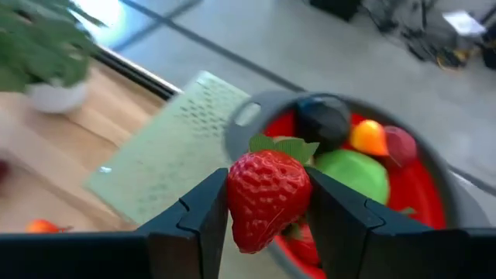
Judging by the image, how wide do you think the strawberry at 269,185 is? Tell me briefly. Width-wise, the strawberry at 269,185 comes in at 3.1 cm.
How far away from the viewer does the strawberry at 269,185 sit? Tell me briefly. The strawberry at 269,185 sits 9.0 cm from the camera.
